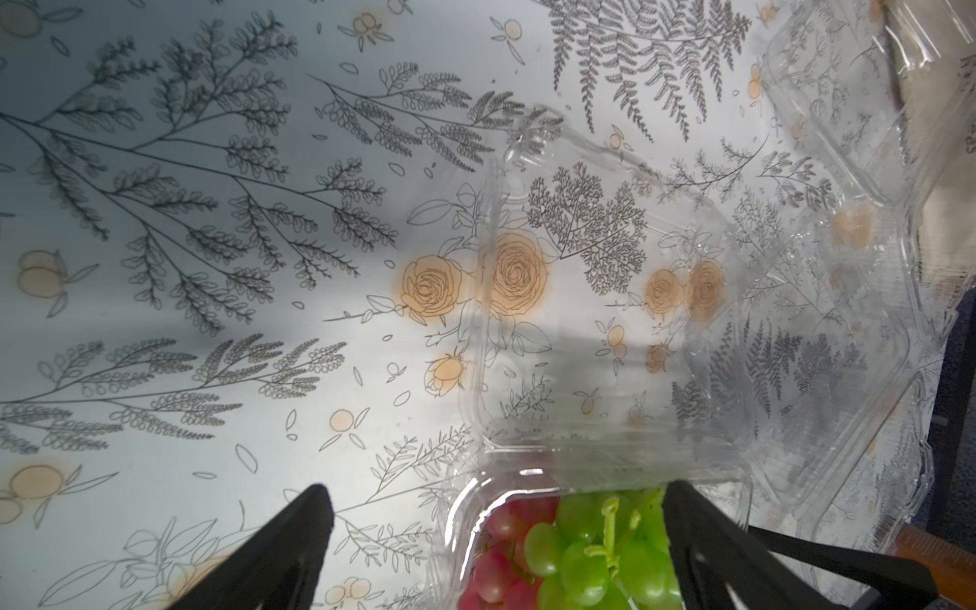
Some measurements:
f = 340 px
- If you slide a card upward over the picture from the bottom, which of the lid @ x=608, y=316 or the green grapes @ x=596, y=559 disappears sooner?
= the green grapes
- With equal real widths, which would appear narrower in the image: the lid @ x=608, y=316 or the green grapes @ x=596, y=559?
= the lid
